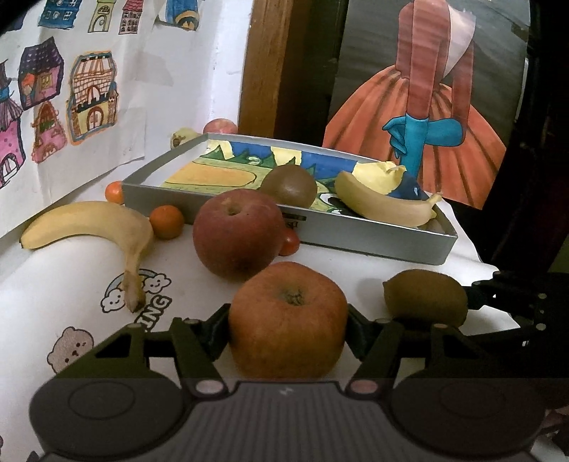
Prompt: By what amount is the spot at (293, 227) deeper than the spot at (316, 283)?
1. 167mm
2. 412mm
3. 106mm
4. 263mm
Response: 3

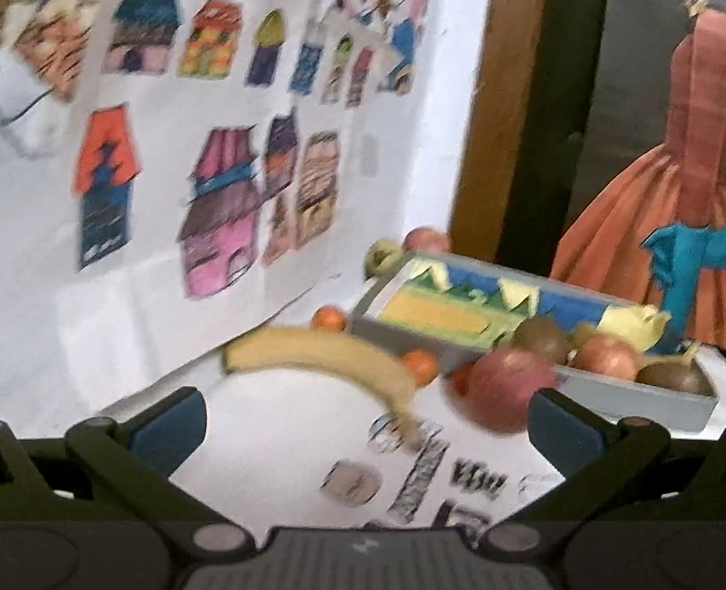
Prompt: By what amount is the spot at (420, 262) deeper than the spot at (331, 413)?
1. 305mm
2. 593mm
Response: 1

